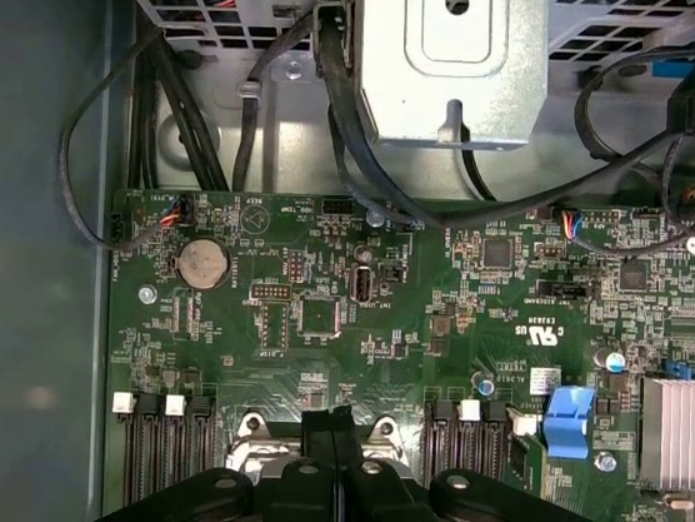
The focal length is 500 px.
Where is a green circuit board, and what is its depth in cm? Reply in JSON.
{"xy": [331, 309], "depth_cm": 20.8}
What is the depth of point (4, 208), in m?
0.139
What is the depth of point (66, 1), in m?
0.169
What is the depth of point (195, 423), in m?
0.202
